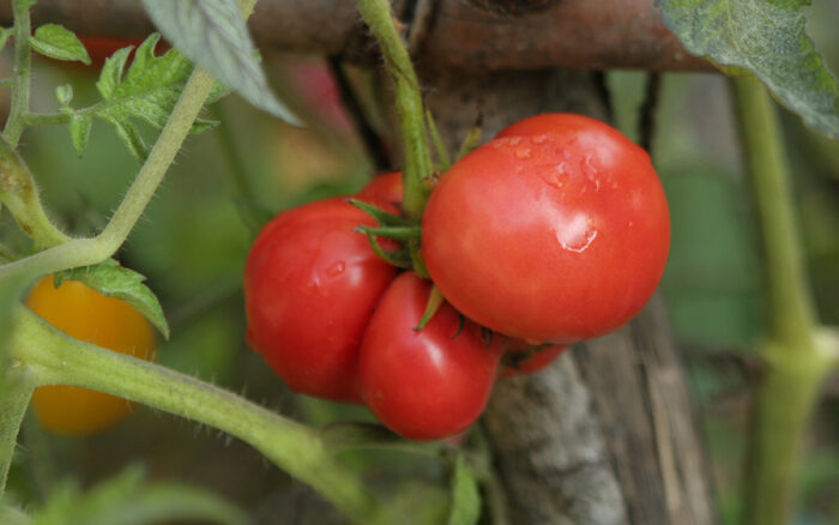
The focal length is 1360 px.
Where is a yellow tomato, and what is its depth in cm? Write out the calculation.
Pixel: (97, 331)
Endpoints: (80, 435), (90, 288)
Apparent size = sqrt((90 - 80)^2 + (435 - 288)^2) = 147 px
Real size: about 5.2 cm
Depth = focal length * real size / apparent size = 1360 * 5.2 / 147 = 48.1 cm
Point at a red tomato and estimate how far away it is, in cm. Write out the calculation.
Pixel: (549, 231)
Endpoints: (424, 255), (667, 205)
Apparent size = sqrt((667 - 424)^2 + (255 - 205)^2) = 248 px
Real size: about 6.1 cm
Depth = focal length * real size / apparent size = 1360 * 6.1 / 248 = 33.5 cm
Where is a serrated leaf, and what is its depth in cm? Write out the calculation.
Pixel: (143, 91)
Endpoints: (112, 125), (180, 54)
Apparent size = sqrt((180 - 112)^2 + (125 - 54)^2) = 98 px
Real size: about 2.4 cm
Depth = focal length * real size / apparent size = 1360 * 2.4 / 98 = 33.3 cm
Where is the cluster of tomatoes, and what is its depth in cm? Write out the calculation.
Pixel: (482, 254)
Endpoints: (259, 351), (662, 193)
Apparent size = sqrt((662 - 259)^2 + (351 - 193)^2) = 433 px
Real size: about 11.2 cm
Depth = focal length * real size / apparent size = 1360 * 11.2 / 433 = 35.2 cm
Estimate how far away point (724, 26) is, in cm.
33.1
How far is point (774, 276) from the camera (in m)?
0.50
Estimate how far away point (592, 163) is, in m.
0.34
